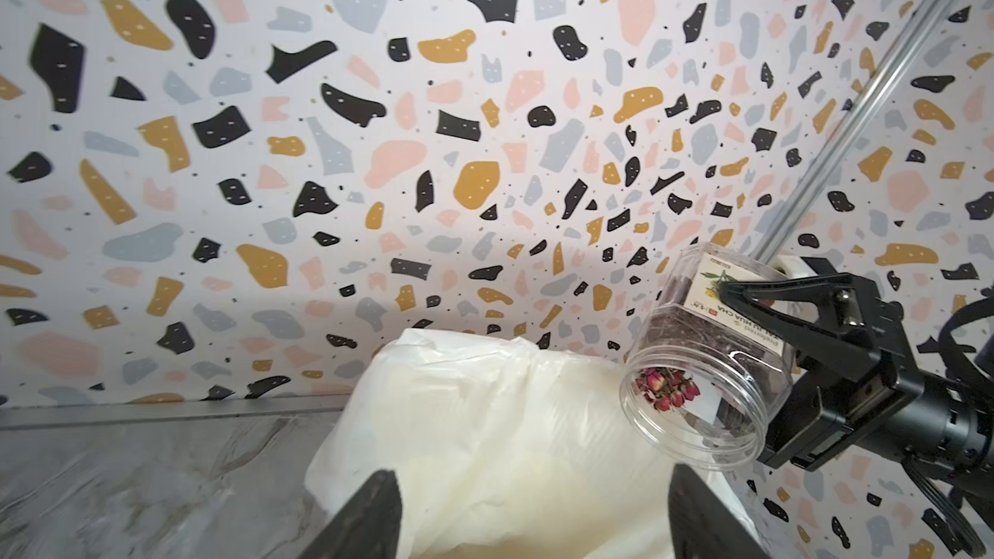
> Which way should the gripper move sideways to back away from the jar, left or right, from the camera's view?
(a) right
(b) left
b
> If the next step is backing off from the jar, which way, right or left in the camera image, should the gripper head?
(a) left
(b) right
a
